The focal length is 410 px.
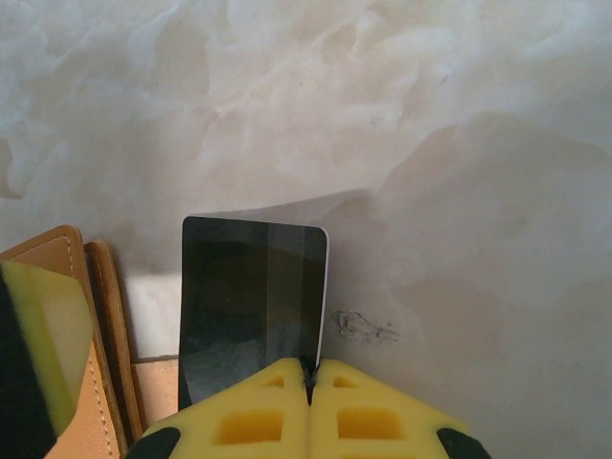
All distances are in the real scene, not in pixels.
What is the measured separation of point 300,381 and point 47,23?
150 mm

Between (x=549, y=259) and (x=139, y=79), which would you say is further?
(x=139, y=79)

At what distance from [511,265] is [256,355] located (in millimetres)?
65

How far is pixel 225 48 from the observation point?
110mm

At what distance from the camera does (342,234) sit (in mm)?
99

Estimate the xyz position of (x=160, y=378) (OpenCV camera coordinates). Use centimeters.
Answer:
(-4.5, 4.6, 12.6)

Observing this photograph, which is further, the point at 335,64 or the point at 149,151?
the point at 149,151

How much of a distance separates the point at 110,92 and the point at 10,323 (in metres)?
0.08

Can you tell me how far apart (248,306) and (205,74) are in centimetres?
6.5

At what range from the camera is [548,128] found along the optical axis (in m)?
0.08

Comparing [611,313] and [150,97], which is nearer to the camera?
[611,313]

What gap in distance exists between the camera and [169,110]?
120 millimetres

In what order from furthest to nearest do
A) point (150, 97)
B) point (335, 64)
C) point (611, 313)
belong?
point (150, 97) > point (335, 64) > point (611, 313)

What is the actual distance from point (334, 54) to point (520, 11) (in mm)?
40

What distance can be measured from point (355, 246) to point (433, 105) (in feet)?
0.12

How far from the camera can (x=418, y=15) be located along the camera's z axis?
0.09 metres

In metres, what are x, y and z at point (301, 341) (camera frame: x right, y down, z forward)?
(-0.001, 0.027, 0.099)

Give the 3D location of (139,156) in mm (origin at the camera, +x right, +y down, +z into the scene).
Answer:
(-51, -23, 126)

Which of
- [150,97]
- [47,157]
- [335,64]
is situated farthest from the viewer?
[47,157]

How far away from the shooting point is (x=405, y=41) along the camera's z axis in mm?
90

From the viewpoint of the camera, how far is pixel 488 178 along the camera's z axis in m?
0.08

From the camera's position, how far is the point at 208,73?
11.3 centimetres

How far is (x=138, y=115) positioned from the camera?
126 millimetres
